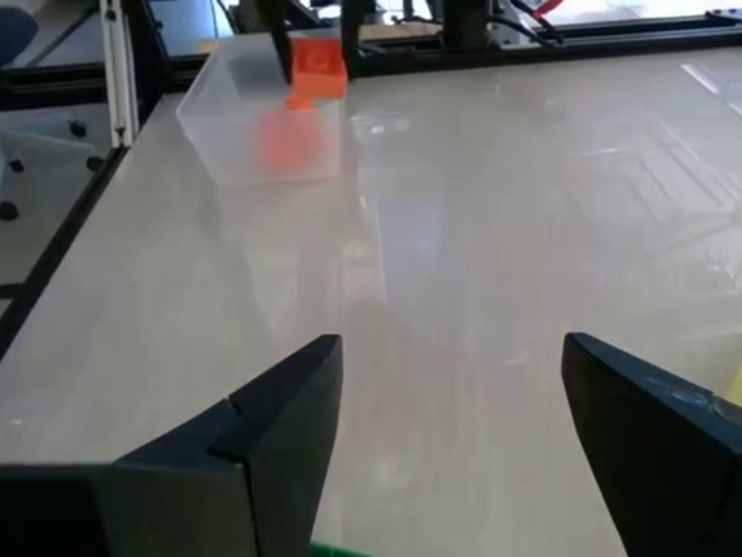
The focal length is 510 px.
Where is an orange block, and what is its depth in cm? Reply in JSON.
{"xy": [319, 62], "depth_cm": 29.4}
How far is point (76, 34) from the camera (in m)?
3.163
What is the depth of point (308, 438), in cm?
8.3
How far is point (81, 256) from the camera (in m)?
0.373
